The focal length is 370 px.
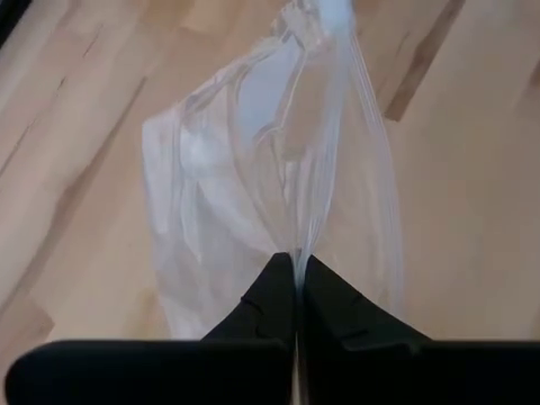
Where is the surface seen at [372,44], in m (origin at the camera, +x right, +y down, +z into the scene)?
(0.061, -0.093, 0.218)

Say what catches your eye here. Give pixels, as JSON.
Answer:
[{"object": "clear bag", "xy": [261, 192]}]

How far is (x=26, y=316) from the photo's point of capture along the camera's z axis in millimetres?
235

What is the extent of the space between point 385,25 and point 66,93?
0.241 meters

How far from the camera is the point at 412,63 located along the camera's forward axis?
8.19 inches

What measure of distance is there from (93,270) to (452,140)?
225 mm

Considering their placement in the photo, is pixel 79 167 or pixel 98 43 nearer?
pixel 79 167

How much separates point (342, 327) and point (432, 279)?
130 mm

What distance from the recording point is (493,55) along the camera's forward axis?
196 mm

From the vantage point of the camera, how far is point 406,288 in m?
0.177

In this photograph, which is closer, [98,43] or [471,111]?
[471,111]

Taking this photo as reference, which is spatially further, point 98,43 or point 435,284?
point 98,43

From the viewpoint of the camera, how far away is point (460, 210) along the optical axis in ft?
0.589

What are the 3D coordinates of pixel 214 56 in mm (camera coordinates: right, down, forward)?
(-39, -101, 251)

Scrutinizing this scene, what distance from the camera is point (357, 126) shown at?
20.7 centimetres

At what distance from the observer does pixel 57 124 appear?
0.278m

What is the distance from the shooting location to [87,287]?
22.8 cm

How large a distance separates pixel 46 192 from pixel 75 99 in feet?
0.253
